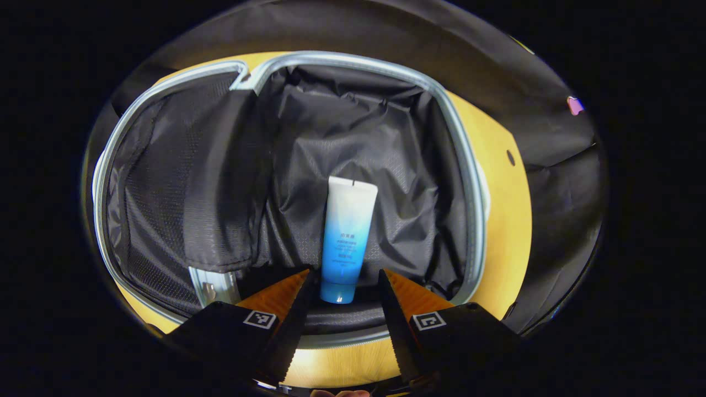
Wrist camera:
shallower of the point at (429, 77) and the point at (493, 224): point at (429, 77)
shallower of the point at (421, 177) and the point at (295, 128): point at (295, 128)
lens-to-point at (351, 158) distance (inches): 7.0
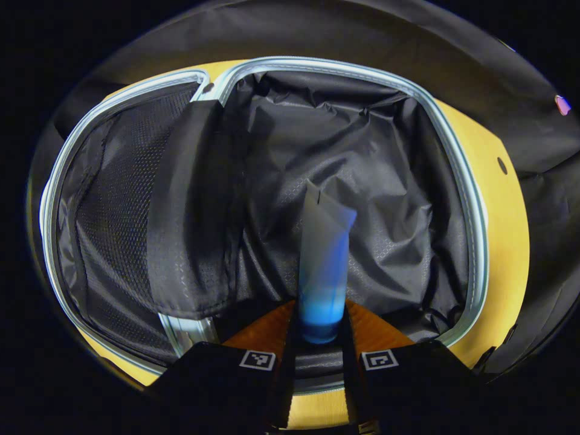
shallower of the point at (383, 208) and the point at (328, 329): point at (328, 329)
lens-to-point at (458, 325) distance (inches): 3.9
